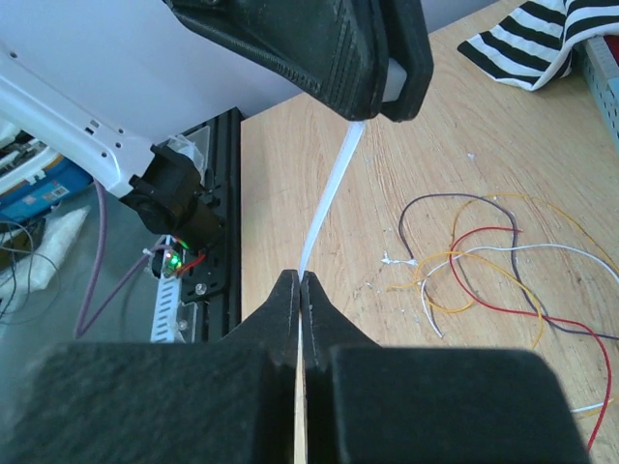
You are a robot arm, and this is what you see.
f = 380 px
1. So how far away from us is the point at (x=388, y=280) in this picture? Use meters. Just the number.
0.399
2. hey which is further back, the point at (x=319, y=194) or the point at (x=492, y=163)
point at (x=319, y=194)
3. What's the range from the camera to the point at (x=263, y=209)? Use meters. Just the number.
0.544
